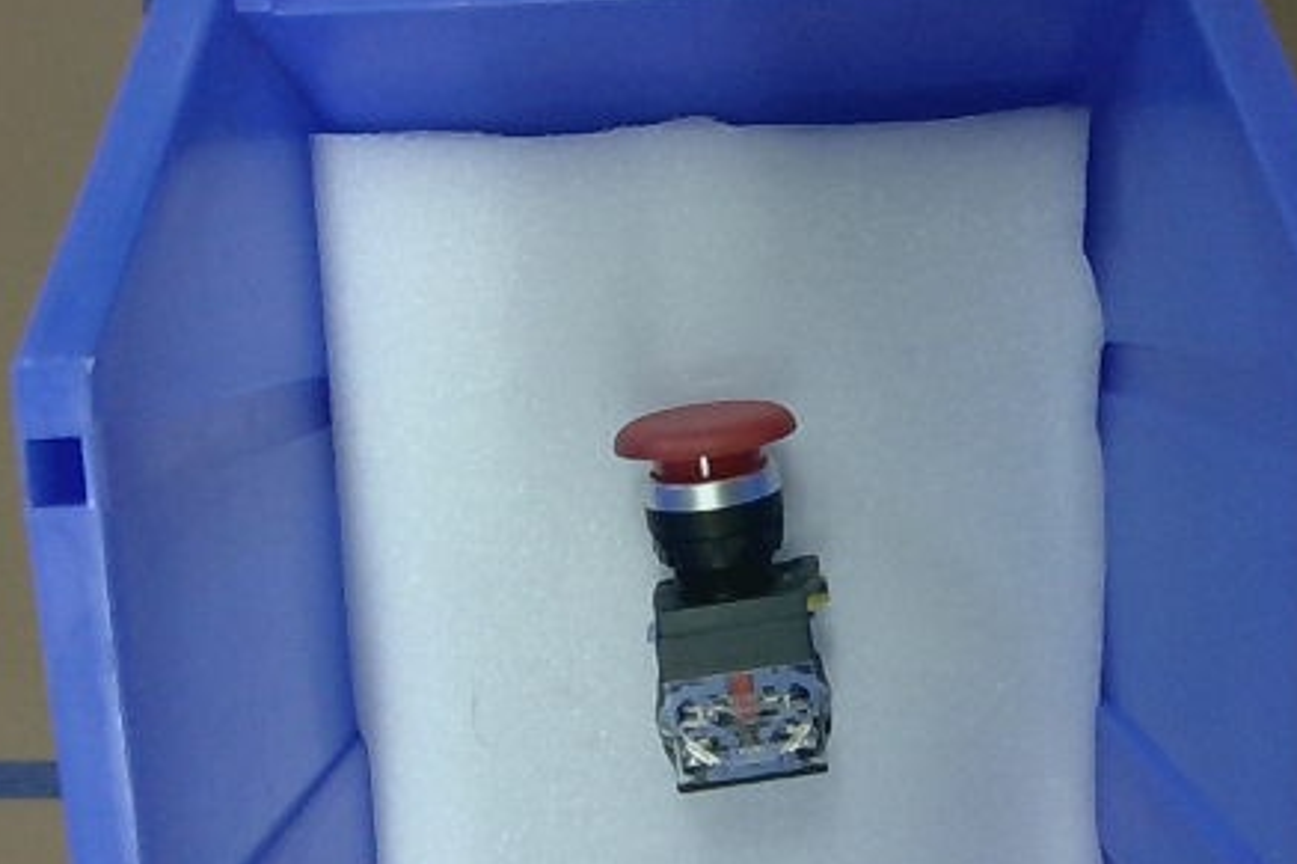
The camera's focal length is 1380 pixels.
Question: What would the red cap measure tip to tip?
(1) 3.6 cm (2) 2.0 cm
Answer: (1) 3.6 cm

Question: What's the z-distance of the red cap from the camera?
(1) 5.8 cm (2) 12.6 cm (3) 27.3 cm
Answer: (3) 27.3 cm

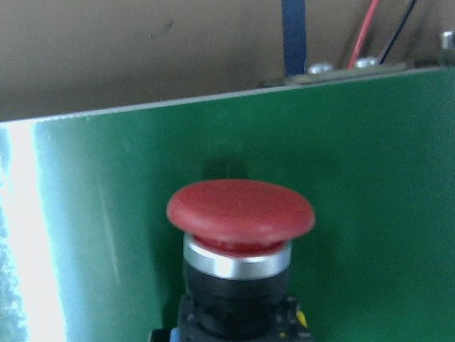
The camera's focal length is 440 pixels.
Question: What's the z-distance of the red cap from the camera?
(1) 8.4 cm (2) 11.8 cm
Answer: (2) 11.8 cm

